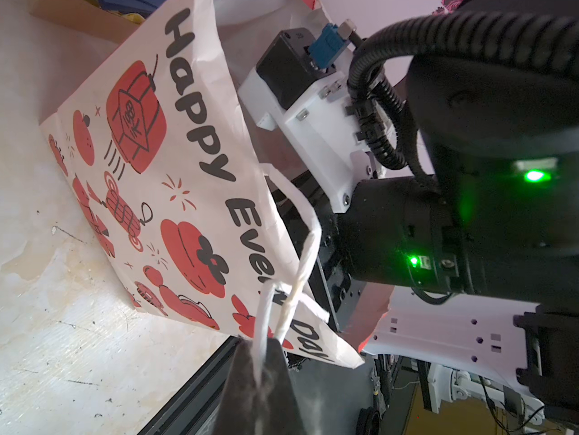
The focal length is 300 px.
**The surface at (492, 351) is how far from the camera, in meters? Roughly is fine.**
0.34m.

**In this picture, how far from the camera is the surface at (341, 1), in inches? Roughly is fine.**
24in.

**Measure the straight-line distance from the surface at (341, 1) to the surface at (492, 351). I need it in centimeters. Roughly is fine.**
60cm.

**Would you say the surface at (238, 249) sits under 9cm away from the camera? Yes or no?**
No.

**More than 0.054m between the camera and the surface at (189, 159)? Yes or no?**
Yes.

